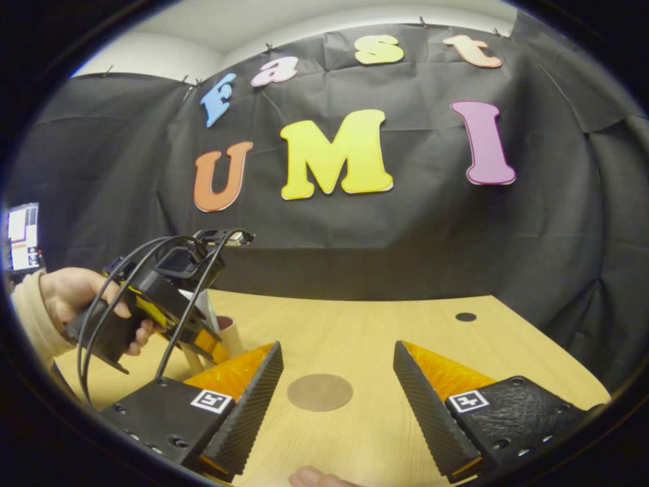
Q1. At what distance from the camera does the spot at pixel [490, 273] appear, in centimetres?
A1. 51.4

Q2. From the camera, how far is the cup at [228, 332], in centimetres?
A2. 30.8

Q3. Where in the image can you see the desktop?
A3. [382, 338]

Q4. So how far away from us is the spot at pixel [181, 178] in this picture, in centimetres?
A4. 88.9

